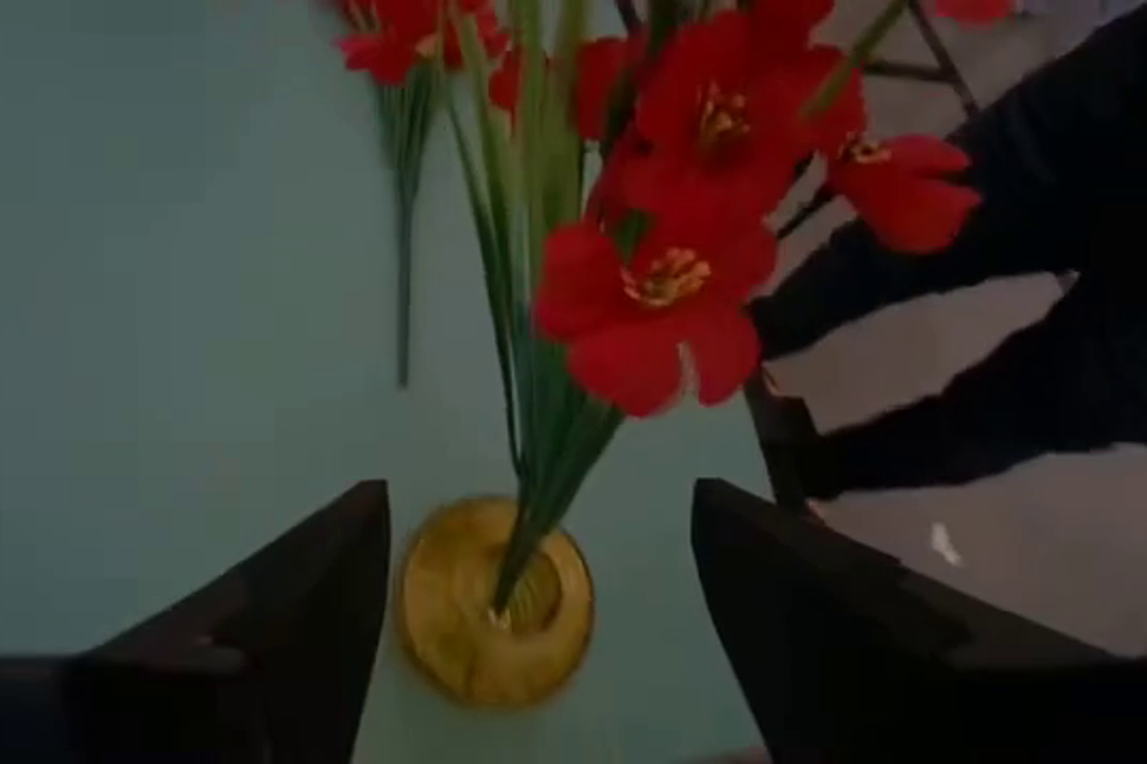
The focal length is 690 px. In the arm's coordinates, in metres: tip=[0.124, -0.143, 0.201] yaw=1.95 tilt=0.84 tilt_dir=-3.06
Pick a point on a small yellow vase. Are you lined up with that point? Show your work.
Small yellow vase: at (495, 603)
Going straight down, the gripper lands at: (394, 612)
Error right in the image ≈ 0.027 m
Error up in the image ≈ 0.001 m
Image right, in the arm's axes = (cos(yaw), sin(yaw)) = (cos(1.95), sin(1.95)) = (-0.370, 0.929)
Image up, in the arm's axes = (-sin(yaw), cos(yaw)) = (-0.929, -0.370)
Move = error right × image right + error up × image up = 0.027 × (-0.370, 0.929) + 0.001 × (-0.929, -0.370) = (-0.011, 0.025) m
Target = tip + move = (0.124, -0.143) + (-0.011, 0.025) = (0.113, -0.118) m
Length of the move = √((-0.011)² + 0.025²) = 0.027 m
Lined up (within 0.02 m)? 0.027 ≥ 0.02, so no
